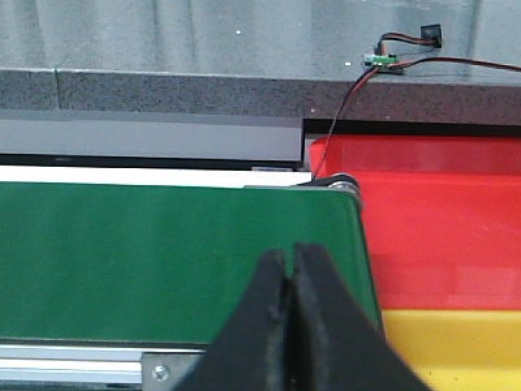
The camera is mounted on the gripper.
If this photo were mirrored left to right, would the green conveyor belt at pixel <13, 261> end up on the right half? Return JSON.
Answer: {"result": "yes"}
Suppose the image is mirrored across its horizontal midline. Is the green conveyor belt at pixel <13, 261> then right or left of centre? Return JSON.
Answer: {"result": "left"}
